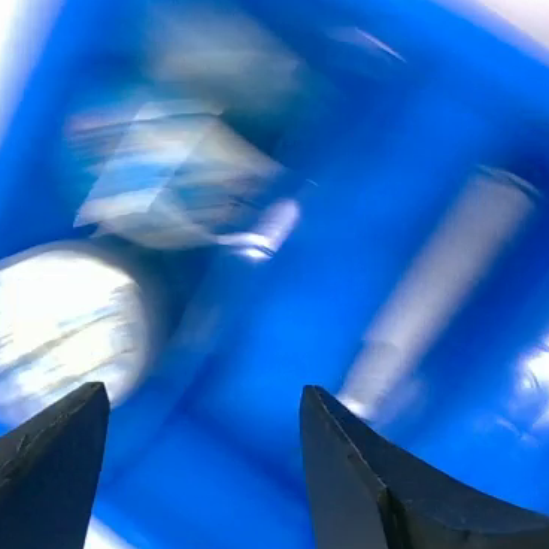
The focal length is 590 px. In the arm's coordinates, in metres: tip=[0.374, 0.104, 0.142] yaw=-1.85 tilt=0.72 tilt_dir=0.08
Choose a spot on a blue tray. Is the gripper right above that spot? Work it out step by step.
Blue tray: pixel (202, 481)
Spot straight below the gripper: (289, 315)
Gap right in the image ~ -0.028 m
Gap up in the image ~ -0.065 m
Image right, in the arm's axes = (cos(yaw), sin(yaw)) = (cos(-1.85), sin(-1.85)) = (-0.276, -0.961)
Image up, in the arm's axes = (-sin(yaw), cos(yaw)) = (0.961, -0.276)
Move = gap right * image right + gap up * image up = -0.028 * (-0.276, -0.961) + (-0.065) * (0.961, -0.276) = (-0.055, 0.045) m
New position = tip + move = (0.374, 0.104) + (-0.055, 0.045) = (0.319, 0.149) m
Distance to move = sqrt((-0.055)**2 + 0.045**2) = 0.071 m
Lined up (within 0.02 m)? 0.071 >= 0.02, so no
